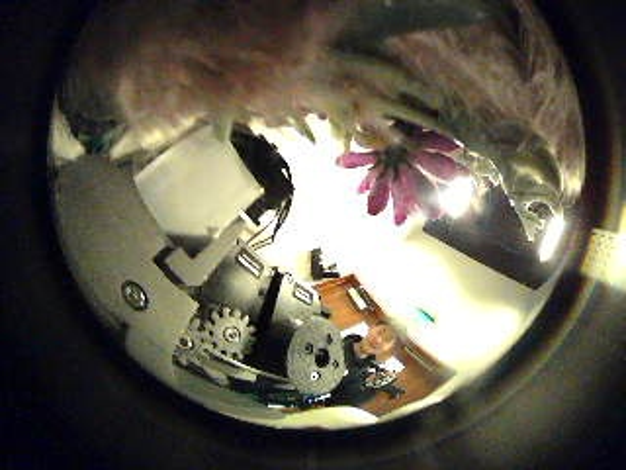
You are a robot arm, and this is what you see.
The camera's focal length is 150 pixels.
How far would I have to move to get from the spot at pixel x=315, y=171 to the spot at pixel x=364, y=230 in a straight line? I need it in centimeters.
Approximately 75.8 centimeters
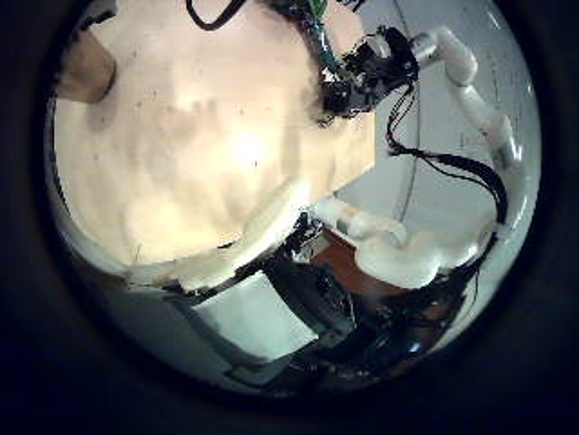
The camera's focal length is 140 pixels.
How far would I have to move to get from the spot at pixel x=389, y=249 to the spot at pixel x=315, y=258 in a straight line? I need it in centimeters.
Approximately 149.6 centimeters
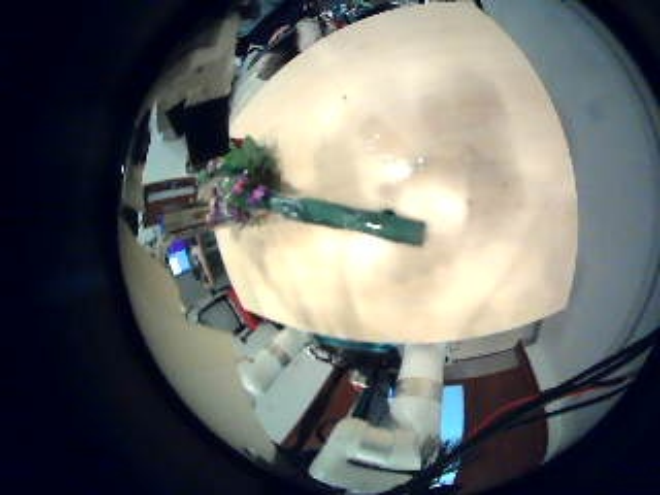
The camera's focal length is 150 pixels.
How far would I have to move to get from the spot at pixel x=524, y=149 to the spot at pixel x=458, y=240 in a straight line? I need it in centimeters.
Approximately 17.9 centimeters
